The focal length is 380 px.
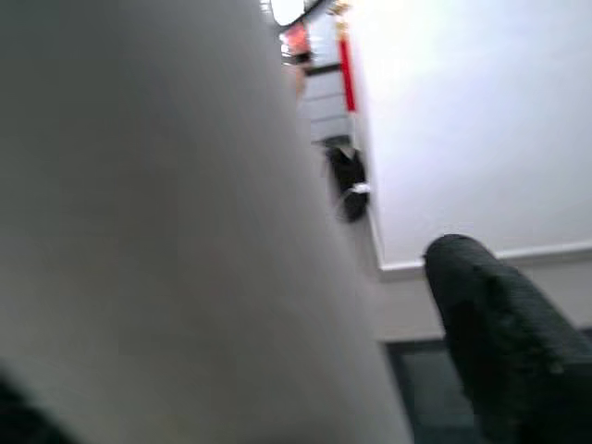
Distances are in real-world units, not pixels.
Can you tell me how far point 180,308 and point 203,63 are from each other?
0.042 meters

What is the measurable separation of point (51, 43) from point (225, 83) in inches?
1.07

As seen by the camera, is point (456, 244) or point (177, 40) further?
point (456, 244)

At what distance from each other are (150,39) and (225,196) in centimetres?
3.2

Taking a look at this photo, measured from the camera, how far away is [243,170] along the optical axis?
0.051m

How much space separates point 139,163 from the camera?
49 mm

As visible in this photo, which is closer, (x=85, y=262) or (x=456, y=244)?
(x=85, y=262)

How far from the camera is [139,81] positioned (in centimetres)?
6.2

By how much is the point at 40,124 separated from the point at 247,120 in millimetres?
34

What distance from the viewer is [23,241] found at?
0.183 ft

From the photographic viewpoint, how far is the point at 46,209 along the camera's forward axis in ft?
0.180

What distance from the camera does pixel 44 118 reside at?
2.42 inches

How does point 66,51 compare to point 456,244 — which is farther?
point 456,244

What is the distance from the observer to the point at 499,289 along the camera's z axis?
69mm

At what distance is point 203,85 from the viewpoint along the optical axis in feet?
0.215

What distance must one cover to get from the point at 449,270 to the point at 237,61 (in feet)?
0.199

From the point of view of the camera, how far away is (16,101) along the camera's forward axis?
0.198ft

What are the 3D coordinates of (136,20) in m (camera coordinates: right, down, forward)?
(-0.026, -0.032, 0.061)

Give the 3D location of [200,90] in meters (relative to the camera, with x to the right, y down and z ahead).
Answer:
(-0.017, -0.023, 0.065)

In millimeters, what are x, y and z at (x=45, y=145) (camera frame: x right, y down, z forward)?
(-41, -12, 62)
